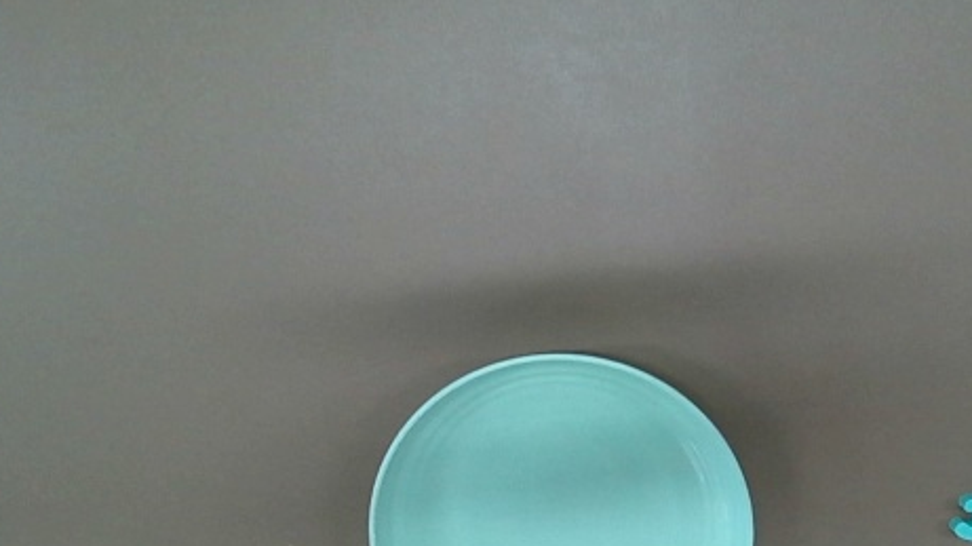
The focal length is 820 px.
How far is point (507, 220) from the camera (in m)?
0.41
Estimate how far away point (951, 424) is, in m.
0.43
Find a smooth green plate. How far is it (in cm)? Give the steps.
Position in the image: (564, 517)
Opposite edges: (370, 530), (751, 530)
Size in pixels = 751 - 370 = 381 px
Real size: about 19.5 cm
Depth = focal length * real size / size in pixels = 820 * 19.5 / 381 = 42.0 cm
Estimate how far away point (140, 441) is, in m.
0.44
